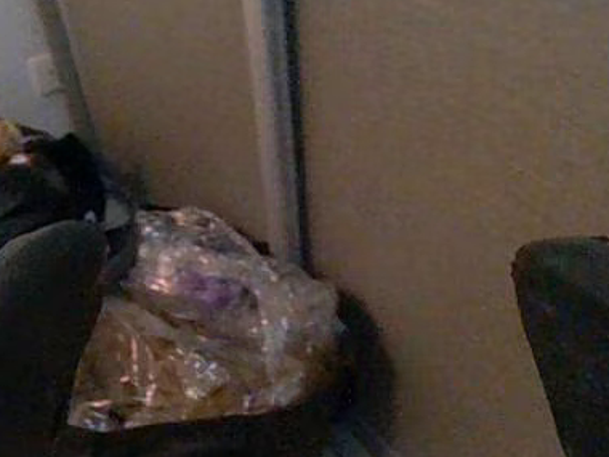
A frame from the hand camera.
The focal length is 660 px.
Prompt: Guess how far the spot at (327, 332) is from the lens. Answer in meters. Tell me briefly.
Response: The spot at (327, 332) appears at a camera distance of 0.68 m.

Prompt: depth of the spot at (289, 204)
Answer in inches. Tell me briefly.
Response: In this image, the depth of the spot at (289, 204) is roughly 29 in.

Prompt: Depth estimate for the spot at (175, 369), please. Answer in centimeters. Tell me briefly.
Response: The estimated depth of the spot at (175, 369) from the camera is 63 cm.

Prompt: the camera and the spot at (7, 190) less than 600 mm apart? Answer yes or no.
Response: No.

